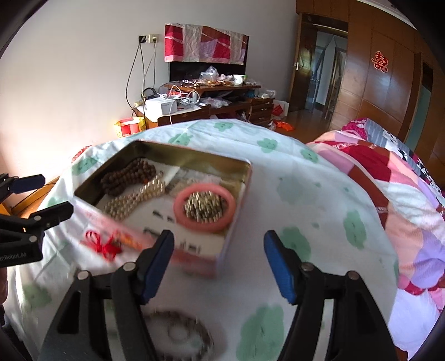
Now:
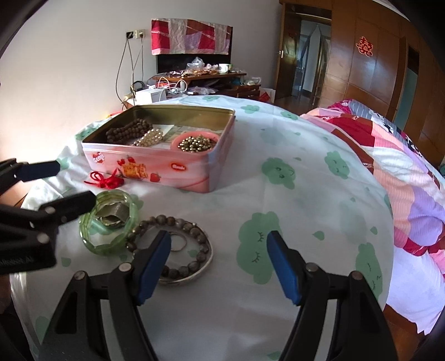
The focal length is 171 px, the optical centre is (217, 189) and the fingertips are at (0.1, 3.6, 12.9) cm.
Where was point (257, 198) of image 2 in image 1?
[265, 286]
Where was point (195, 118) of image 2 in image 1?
[205, 163]
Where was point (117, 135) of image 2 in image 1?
[114, 183]
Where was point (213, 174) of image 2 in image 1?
[221, 254]
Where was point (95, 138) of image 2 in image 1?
[88, 188]
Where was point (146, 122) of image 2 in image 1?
[147, 162]
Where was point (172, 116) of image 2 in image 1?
[178, 155]
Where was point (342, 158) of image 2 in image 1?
[361, 219]
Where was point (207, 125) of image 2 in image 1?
[217, 171]
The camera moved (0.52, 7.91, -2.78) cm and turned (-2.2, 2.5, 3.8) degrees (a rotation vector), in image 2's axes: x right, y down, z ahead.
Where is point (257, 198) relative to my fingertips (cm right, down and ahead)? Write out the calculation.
Same point in image 1: (265, 286)
Lens distortion: too large to triangulate
Estimated depth ≈ 17.7 cm
Right of the camera ≈ 4.3 cm
Down from the camera ≈ 0.9 cm
From the fingertips = (right, down, depth) − fingertips = (4.3, 0.9, 17.7) − (0.1, 3.6, 12.9) = (4.2, -2.7, 4.8) cm
Is that point where the fingertips would close? no
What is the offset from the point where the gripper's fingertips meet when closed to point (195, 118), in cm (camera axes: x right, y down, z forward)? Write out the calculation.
Same point in image 1: (205, 163)
Lens distortion: too large to triangulate
Estimated depth ≈ 28.1 cm
Right of the camera ≈ -3.8 cm
Down from the camera ≈ -12.4 cm
From the fingertips = (right, down, depth) − fingertips = (-3.8, -12.4, 28.1) − (0.1, 3.6, 12.9) = (-3.9, -16.0, 15.2) cm
Is that point where the fingertips would close? no
